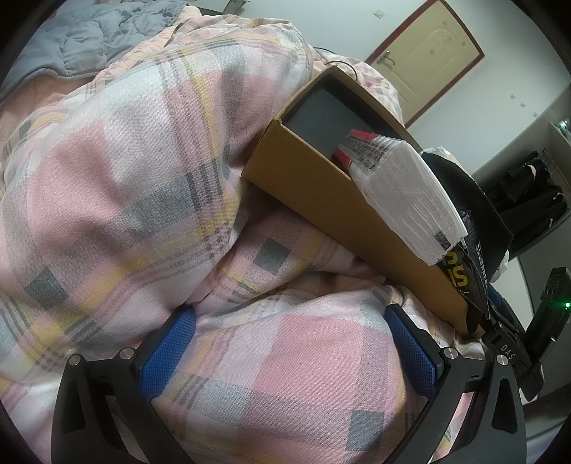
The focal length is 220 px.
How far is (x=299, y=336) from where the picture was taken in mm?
85

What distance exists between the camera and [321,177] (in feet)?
0.28

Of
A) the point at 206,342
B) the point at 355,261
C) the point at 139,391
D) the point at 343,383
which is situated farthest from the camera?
the point at 355,261

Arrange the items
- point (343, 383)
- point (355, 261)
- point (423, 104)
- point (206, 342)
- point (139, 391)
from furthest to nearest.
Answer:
point (423, 104), point (355, 261), point (206, 342), point (343, 383), point (139, 391)

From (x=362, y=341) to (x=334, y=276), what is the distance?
5.1 cm

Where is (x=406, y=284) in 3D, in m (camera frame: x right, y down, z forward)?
(0.078, 0.028, 0.125)

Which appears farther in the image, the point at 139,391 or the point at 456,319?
the point at 456,319

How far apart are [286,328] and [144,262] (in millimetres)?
63

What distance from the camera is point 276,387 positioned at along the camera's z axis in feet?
0.21

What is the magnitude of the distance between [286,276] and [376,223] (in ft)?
0.17

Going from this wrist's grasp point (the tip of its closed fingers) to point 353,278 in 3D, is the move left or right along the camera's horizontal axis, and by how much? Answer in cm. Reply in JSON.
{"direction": "right", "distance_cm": 4.0}

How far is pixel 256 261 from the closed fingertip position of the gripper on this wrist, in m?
0.04

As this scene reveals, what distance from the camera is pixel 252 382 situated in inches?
2.58

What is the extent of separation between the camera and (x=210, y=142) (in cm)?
6.9

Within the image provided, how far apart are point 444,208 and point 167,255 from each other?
105mm

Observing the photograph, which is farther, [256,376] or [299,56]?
[299,56]

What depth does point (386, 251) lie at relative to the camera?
0.11m

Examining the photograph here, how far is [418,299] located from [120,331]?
6.74 inches

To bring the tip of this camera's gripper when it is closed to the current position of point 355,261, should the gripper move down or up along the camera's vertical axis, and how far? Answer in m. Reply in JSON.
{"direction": "up", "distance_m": 0.022}

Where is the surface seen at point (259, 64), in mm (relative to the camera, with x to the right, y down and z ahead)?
(-13, -83, 78)

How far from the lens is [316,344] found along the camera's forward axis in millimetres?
80

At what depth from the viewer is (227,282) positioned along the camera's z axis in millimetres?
100

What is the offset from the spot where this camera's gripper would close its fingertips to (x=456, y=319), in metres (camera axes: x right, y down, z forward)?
(0.140, 0.030, 0.002)

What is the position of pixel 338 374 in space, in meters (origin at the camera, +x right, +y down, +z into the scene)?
(0.019, 0.049, 0.067)

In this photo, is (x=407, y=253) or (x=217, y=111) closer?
(x=217, y=111)

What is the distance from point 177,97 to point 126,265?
0.197ft

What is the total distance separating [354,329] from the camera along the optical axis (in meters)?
0.09
